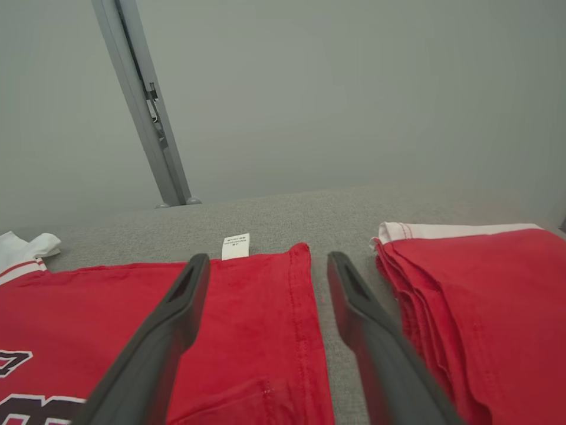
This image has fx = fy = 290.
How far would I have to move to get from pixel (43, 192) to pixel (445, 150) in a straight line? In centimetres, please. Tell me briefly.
The real-world distance between pixel (43, 192) and pixel (445, 150) is approximately 97.2 cm.

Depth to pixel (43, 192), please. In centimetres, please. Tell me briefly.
Looking through the camera, pixel (43, 192) is about 69.3 cm away.

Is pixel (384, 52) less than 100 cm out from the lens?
yes

